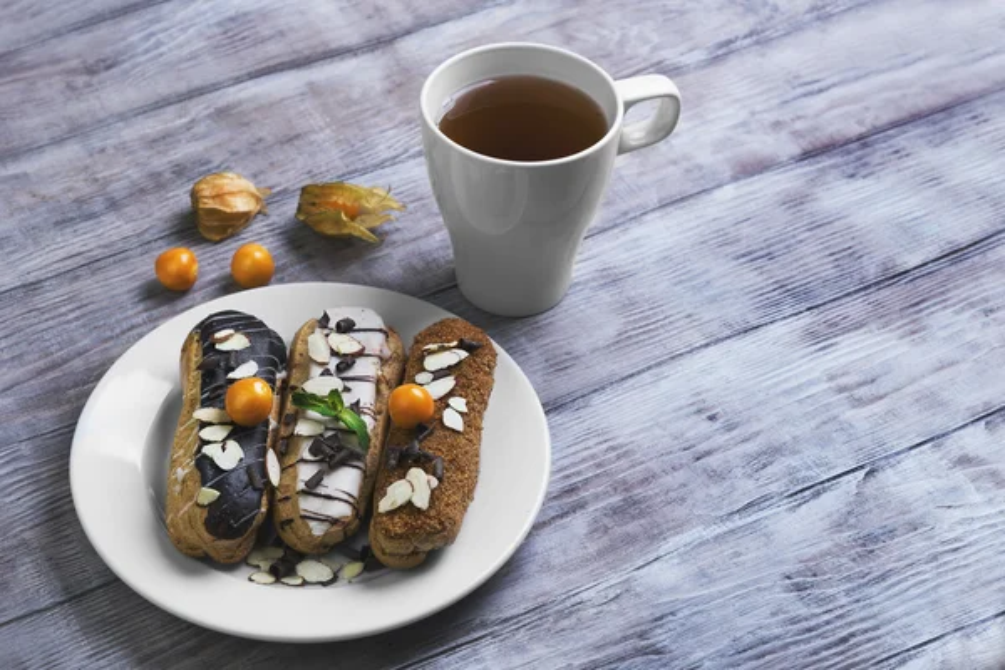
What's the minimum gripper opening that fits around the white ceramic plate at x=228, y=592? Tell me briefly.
About 18.8 cm.
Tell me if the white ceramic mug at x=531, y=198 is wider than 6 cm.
Yes.
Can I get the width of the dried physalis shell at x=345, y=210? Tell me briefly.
Probably around 2.6 cm.
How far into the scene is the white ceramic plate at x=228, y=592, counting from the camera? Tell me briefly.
It's about 66.0 cm away.
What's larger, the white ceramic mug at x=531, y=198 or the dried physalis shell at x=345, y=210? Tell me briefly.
That would be the white ceramic mug.
